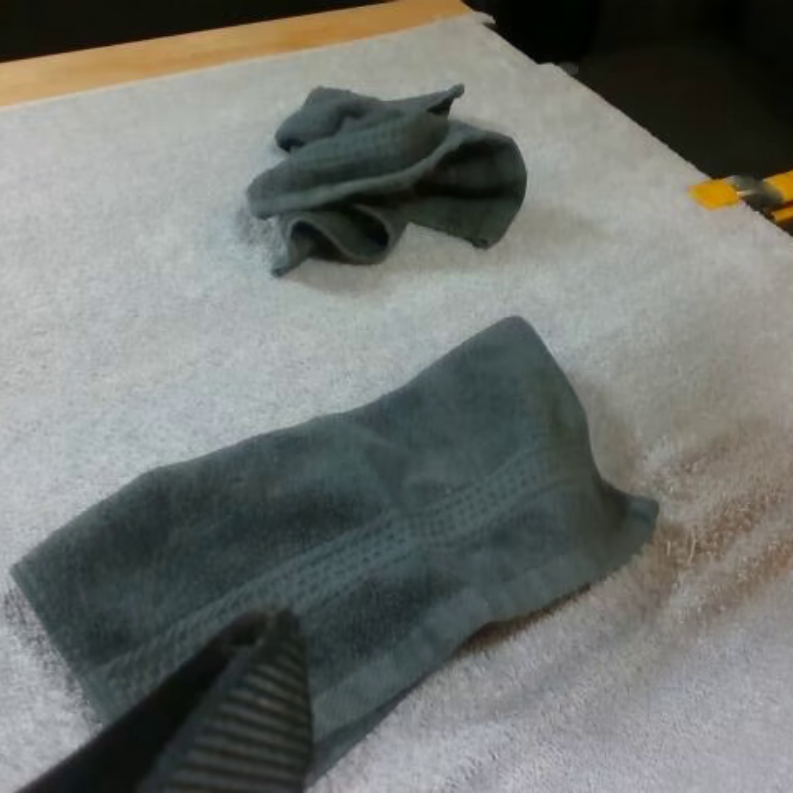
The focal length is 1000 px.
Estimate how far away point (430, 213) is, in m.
0.630
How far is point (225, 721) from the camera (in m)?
0.082
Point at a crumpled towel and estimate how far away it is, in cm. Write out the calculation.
Position in the image: (389, 174)
Endpoints: (247, 186), (520, 156)
Span in pixels = √((520 - 247)² + (186 - 156)²) = 275 px
True span ≈ 17.1 cm
Depth = focal length · true span / span in pixels = 1000 · 17.1 / 275 = 62.2 cm
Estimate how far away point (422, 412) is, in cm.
51.3
